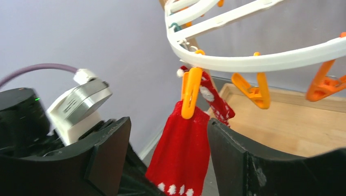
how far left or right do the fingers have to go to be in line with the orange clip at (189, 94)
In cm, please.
About 2.5 cm right, I think.

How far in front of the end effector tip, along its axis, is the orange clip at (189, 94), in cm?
It's 5.2 cm.

